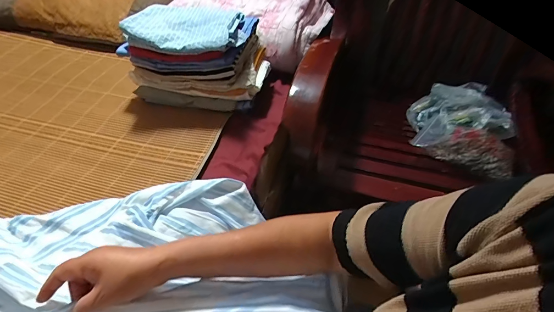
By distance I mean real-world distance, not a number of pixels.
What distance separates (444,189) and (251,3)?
71.9cm

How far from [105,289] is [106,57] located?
780 millimetres

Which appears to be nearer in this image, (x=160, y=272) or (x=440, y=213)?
(x=440, y=213)

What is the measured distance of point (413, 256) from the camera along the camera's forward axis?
0.30 metres

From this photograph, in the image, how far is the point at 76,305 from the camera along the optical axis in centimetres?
34.3

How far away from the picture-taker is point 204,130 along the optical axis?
2.231 feet

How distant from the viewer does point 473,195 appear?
0.28 meters

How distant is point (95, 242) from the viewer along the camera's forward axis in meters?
0.48

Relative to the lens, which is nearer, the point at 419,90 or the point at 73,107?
the point at 73,107

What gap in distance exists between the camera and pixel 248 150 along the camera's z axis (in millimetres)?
653

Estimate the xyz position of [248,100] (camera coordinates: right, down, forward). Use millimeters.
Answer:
(-67, -130, 716)

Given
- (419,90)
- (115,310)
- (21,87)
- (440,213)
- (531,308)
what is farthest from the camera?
(419,90)

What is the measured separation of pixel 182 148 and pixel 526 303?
1.953 ft

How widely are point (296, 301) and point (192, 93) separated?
51.7 cm

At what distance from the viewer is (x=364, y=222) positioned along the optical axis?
362 millimetres

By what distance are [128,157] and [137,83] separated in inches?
8.13

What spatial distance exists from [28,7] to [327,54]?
3.043 ft

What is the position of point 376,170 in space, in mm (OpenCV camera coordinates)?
(248, 35, 771)

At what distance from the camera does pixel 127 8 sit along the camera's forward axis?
950 millimetres

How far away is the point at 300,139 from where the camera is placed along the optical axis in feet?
2.18

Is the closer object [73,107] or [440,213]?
[440,213]

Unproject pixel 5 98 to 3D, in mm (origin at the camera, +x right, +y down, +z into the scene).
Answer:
(-702, -148, 794)

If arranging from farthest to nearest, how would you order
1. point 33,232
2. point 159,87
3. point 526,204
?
1. point 159,87
2. point 33,232
3. point 526,204
